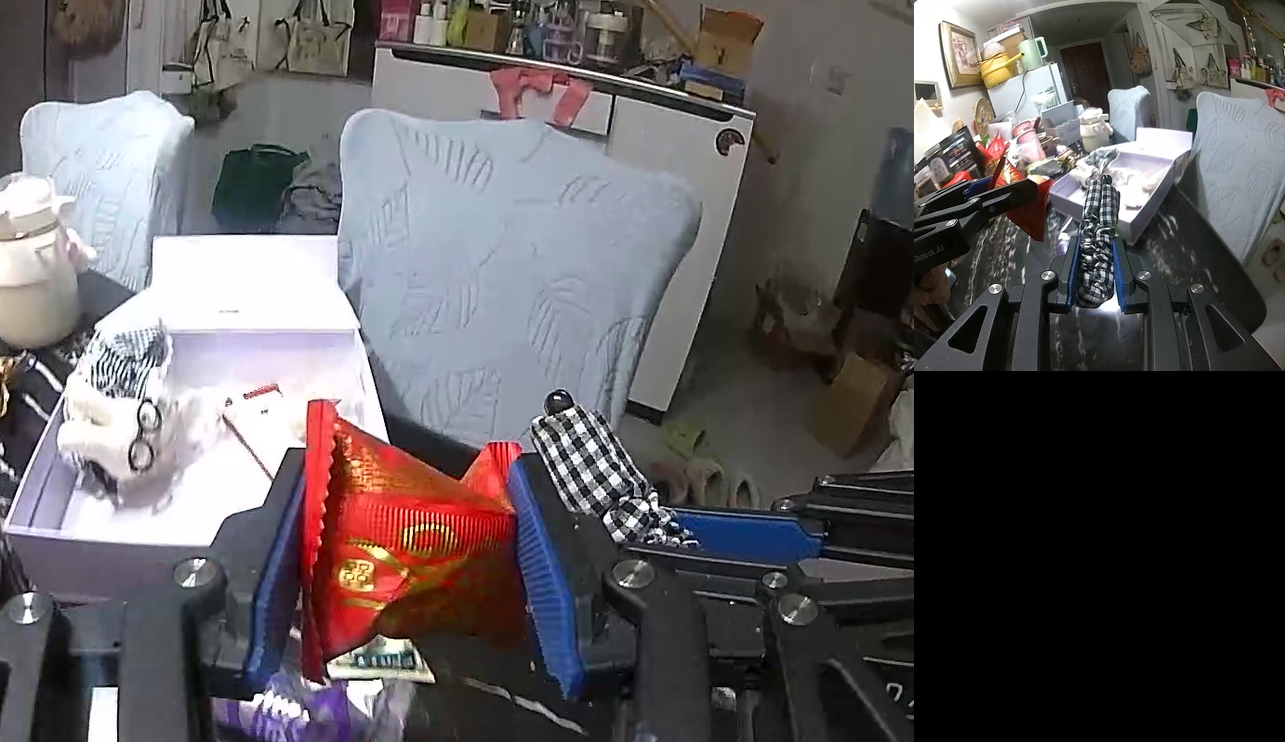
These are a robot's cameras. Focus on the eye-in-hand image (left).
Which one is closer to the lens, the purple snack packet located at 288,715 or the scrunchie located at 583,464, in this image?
scrunchie
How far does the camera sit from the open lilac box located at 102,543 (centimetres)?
23.6
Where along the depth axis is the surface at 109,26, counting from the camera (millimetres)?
1529
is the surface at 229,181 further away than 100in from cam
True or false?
false
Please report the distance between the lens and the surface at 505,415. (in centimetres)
65.4
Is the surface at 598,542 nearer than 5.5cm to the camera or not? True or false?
false
